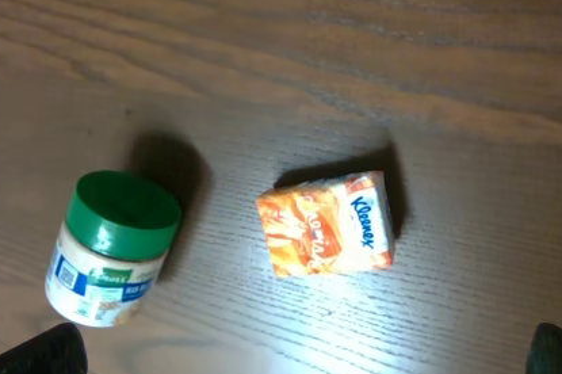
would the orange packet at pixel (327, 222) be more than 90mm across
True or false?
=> false
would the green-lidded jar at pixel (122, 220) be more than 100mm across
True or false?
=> false
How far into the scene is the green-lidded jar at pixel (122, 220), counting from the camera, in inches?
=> Somewhere near 10.1in.
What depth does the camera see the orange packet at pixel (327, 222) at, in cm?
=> Roughly 24.4cm.
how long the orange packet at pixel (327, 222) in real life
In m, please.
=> Around 0.074m, longest side.
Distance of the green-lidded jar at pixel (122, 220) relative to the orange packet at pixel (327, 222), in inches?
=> approx 4.7in
